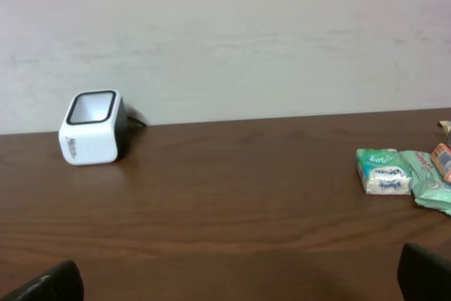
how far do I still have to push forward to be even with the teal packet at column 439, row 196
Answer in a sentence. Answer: In the gripper's forward direction, the gap from the tips to the teal packet at column 439, row 196 measures 230 mm.
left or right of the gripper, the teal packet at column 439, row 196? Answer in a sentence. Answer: To line up with the teal packet at column 439, row 196, the gripper must shift right.
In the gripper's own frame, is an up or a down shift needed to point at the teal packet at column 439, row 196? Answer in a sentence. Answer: In the tool frame, pointing straight at the teal packet at column 439, row 196 requires the gripper to move down.
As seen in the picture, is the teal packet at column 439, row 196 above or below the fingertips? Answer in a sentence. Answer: In the picture, the teal packet at column 439, row 196 is above the fingertips.
